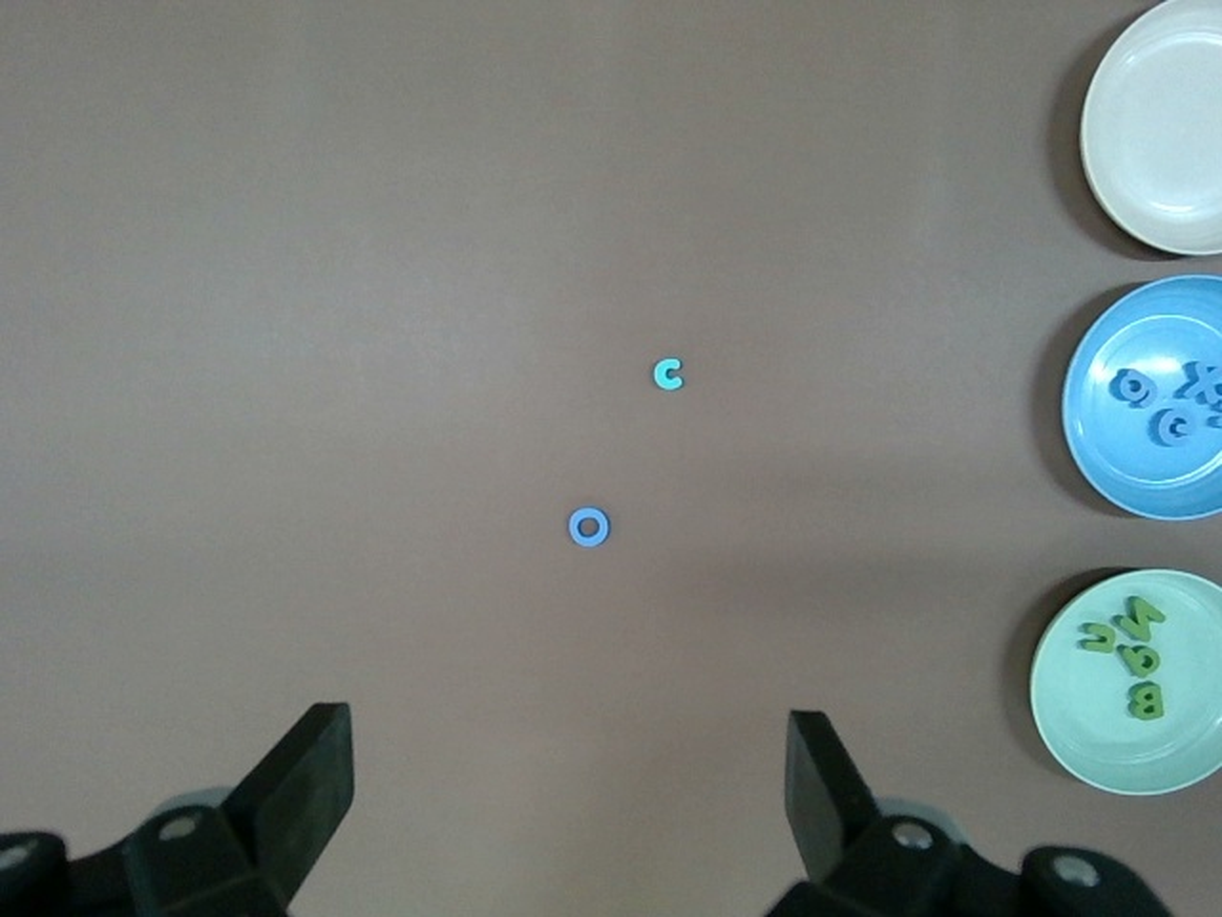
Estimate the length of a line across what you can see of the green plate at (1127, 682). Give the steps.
Actual size ~ 19.0 cm
Edges: (1126, 574), (1126, 793)
Size in the image = 793 - 574 = 219 px
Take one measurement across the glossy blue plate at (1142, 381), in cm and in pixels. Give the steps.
Actual size ~ 18.8 cm
Edges: (1141, 287), (1141, 514)
Size in the image = 514 - 287 = 227 px
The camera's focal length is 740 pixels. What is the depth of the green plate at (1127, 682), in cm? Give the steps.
Distance from the camera = focal length * actual size / size in the image = 740 * 19.0 / 219 = 64.2 cm
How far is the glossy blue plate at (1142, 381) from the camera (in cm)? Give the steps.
Distance from the camera = focal length * actual size / size in the image = 740 * 18.8 / 227 = 61.3 cm
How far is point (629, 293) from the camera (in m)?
0.610
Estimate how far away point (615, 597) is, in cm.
63.5
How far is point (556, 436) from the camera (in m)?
0.621
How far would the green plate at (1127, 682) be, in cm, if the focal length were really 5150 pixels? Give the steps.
Distance from the camera = focal length * actual size / size in the image = 5150 * 19.0 / 219 = 446.8 cm
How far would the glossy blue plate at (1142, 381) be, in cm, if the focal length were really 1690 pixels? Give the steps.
Distance from the camera = focal length * actual size / size in the image = 1690 * 18.8 / 227 = 140.0 cm
